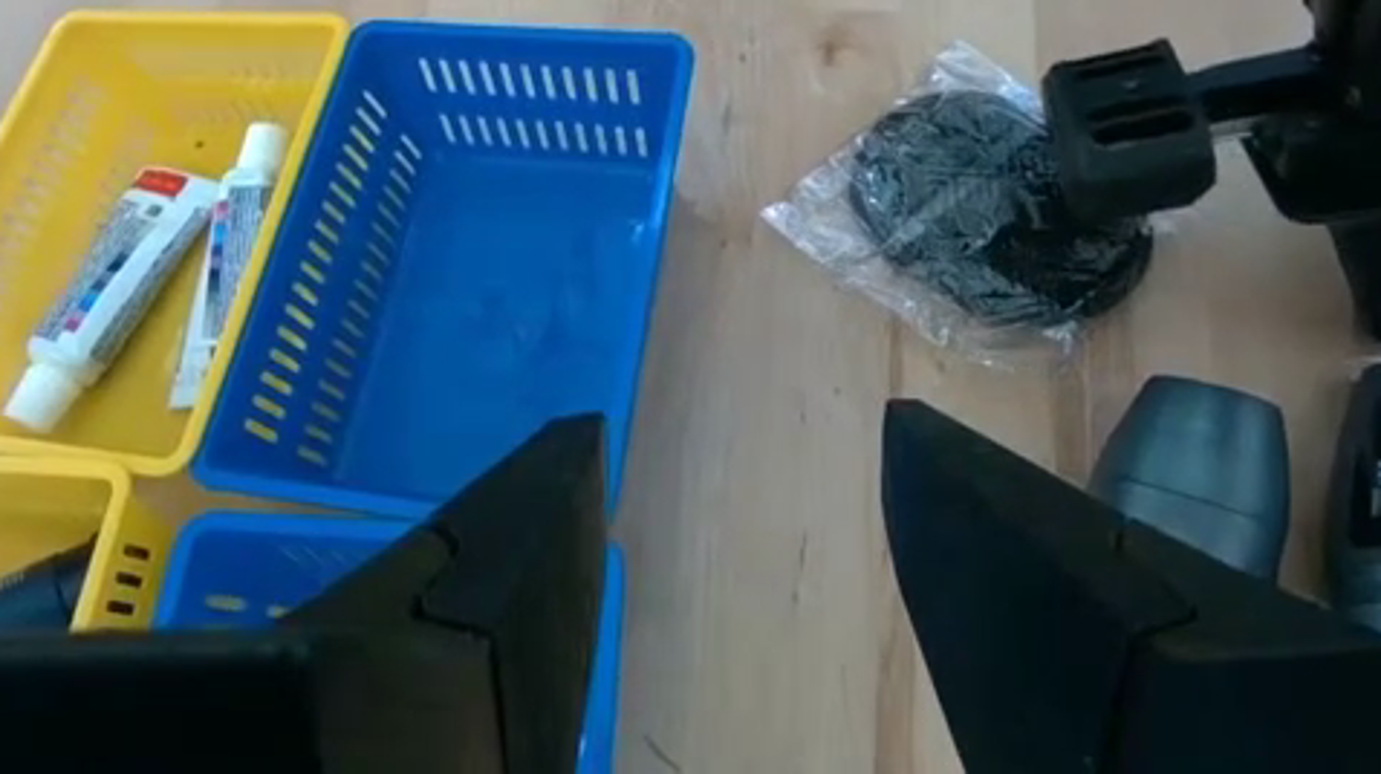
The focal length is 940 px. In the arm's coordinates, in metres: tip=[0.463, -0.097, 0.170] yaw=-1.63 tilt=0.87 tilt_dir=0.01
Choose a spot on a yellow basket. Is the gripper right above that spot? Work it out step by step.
Yellow basket: at (145, 88)
Where the gripper would land: (745, 639)
Offset right in the image ≈ -0.208 m
Offset up in the image ≈ 0.187 m
Image right, in the arm's axes = (cos(yaw), sin(yaw)) = (cos(-1.63), sin(-1.63)) = (-0.059, -0.998)
Image up, in the arm's axes = (-sin(yaw), cos(yaw)) = (0.998, -0.059)
Move = offset right × image right + offset up × image up = -0.208 × (-0.059, -0.998) + 0.187 × (0.998, -0.059) = (0.199, 0.197) m
Target = tip + move = (0.463, -0.097) + (0.199, 0.197) = (0.662, 0.100) m
Distance to move = √(0.199² + 0.197²) = 0.280 m
Lined up (within 0.02 m)? 0.280 ≥ 0.02, so no
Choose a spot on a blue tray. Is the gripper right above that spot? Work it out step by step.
Blue tray: at (255, 561)
Where the gripper would land: (745, 639)
Offset right in the image ≈ -0.119 m
Offset up in the image ≈ 0.013 m
Image right, in the arm's axes = (cos(yaw), sin(yaw)) = (cos(-1.63), sin(-1.63)) = (-0.059, -0.998)
Image up, in the arm's axes = (-sin(yaw), cos(yaw)) = (0.998, -0.059)
Move = offset right × image right + offset up × image up = -0.119 × (-0.059, -0.998) + 0.013 × (0.998, -0.059) = (0.020, 0.118) m
Target = tip + move = (0.463, -0.097) + (0.020, 0.118) = (0.483, 0.021) m
Distance to move = √(0.020² + 0.118²) = 0.120 m
Lined up (within 0.02 m)? 0.120 ≥ 0.02, so no
